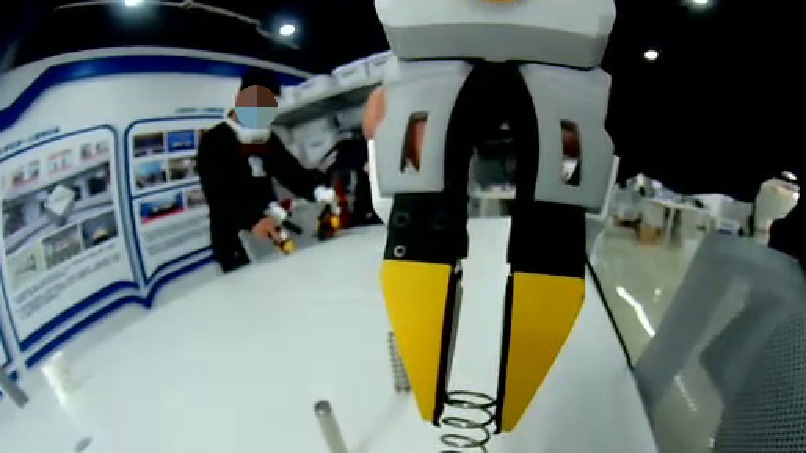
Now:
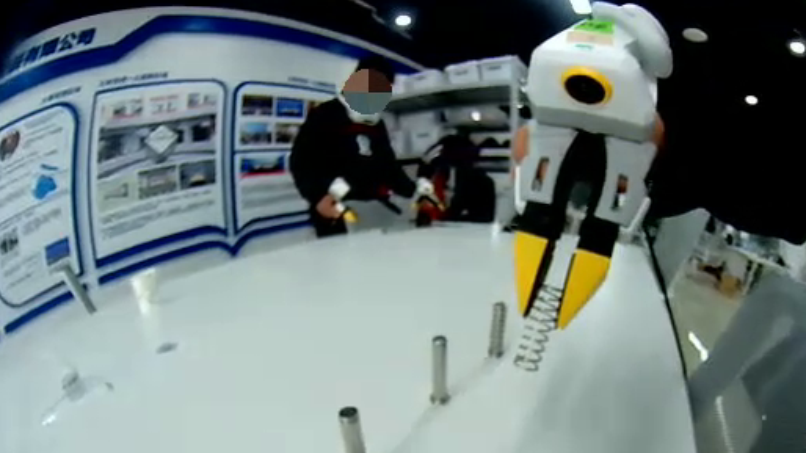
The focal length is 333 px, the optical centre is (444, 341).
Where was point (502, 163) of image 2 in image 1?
hidden
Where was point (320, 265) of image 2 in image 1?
[221, 308]
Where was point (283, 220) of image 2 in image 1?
[188, 260]
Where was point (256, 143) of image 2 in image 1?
[152, 184]
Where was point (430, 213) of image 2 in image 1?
[332, 224]
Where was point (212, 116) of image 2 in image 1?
[106, 165]
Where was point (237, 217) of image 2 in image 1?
[144, 266]
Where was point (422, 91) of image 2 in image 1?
[311, 99]
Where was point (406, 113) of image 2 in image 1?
[298, 124]
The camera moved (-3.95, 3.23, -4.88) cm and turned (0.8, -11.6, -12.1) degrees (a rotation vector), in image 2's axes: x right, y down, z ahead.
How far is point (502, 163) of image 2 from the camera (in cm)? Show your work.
In image 1: hidden, so can't triangulate
Estimated depth: about 215.3 cm
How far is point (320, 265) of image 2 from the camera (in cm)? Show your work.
In image 1: (221, 308)
Lens distortion: too large to triangulate
Estimated depth: about 76.8 cm
